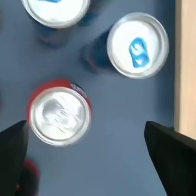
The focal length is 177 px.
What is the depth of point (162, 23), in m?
0.269
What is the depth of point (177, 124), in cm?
26.2
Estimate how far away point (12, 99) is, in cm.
26.6
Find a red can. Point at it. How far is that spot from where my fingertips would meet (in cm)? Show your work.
Where the fingertips would meet: at (89, 128), depth ≈ 10.9 cm
Red can: at (60, 115), depth ≈ 15.6 cm
Ahead = object depth − fingertip depth = 15.6 − 10.9 = 4.7 cm
Right of the fingertips ≈ -2.2 cm
Down from the fingertips ≈ -0.4 cm
Total distance = √(ahead² + right² + down²) = √(4.7² + (-2.2)² + (-0.4)²) = 5.2 cm
